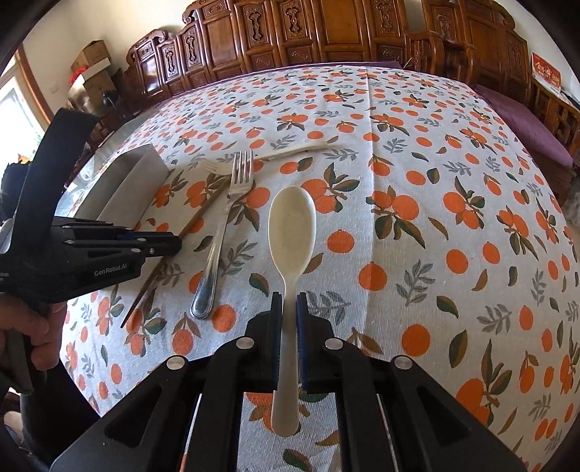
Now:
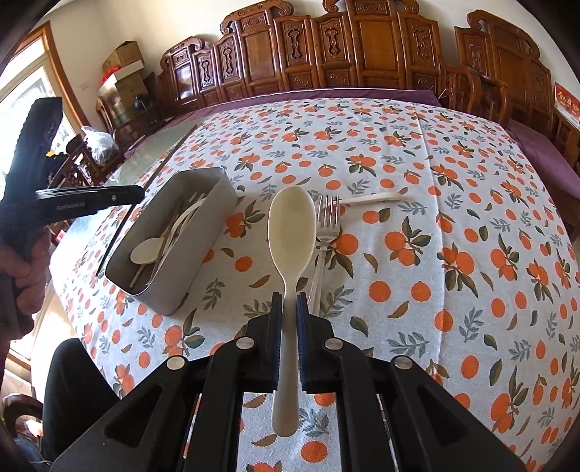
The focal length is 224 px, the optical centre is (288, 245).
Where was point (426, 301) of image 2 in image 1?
[347, 253]
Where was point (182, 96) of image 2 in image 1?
[149, 89]
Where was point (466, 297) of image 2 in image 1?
[407, 247]
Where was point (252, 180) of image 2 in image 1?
[185, 153]
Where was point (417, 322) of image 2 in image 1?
[333, 279]
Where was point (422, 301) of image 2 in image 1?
[342, 253]
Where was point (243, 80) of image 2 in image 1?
[206, 67]
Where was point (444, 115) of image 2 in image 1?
[399, 75]
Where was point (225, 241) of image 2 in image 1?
[150, 212]
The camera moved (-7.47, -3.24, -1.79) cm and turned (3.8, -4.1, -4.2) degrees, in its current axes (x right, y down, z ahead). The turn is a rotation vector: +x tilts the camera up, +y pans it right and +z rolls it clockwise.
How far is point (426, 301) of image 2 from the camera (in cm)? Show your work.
Match in image 1: (347, 253)
Lens distortion: too large to triangulate
Depth ~ 17.5 cm
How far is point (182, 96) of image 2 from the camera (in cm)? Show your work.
Match in image 1: (149, 89)
Lens distortion: too large to triangulate
Depth ~ 139.3 cm
